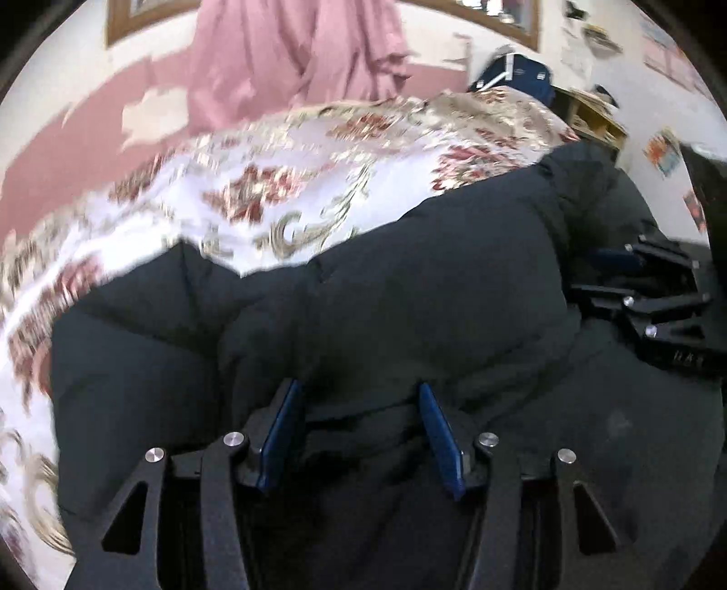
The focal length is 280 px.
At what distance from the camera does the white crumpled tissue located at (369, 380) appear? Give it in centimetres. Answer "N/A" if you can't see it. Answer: N/A
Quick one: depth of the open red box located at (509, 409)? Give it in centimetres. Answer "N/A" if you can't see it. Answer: N/A
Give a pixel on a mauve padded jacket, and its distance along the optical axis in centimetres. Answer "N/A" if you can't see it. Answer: N/A
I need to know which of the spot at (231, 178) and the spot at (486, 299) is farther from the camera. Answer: spot at (231, 178)
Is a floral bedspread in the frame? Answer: yes
